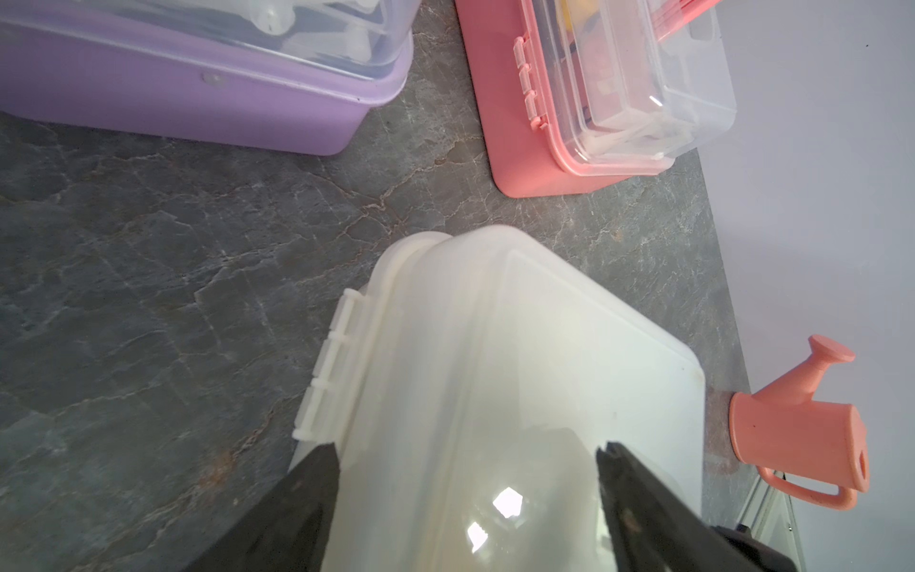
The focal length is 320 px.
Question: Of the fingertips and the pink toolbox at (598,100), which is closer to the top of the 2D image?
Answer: The pink toolbox at (598,100) is closer to the top edge than the fingertips.

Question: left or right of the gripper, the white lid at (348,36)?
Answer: Relative to my fingers, the white lid at (348,36) is on my left.

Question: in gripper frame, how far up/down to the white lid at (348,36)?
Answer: The up/down move of the end effector in its own frame that lines it up with the white lid at (348,36) is 4.3 inches up.

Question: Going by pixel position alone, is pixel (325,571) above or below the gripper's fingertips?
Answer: In the shot, pixel (325,571) is below the gripper's fingertips.

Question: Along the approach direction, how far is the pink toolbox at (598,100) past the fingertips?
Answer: The approach-axis offset between the TCP and the pink toolbox at (598,100) is 6.2 inches.

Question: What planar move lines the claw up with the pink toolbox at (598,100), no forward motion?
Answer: The lateral and vertical move bringing the gripper in line with the pink toolbox at (598,100) is 3.3 inches to the right and 3.6 inches up.

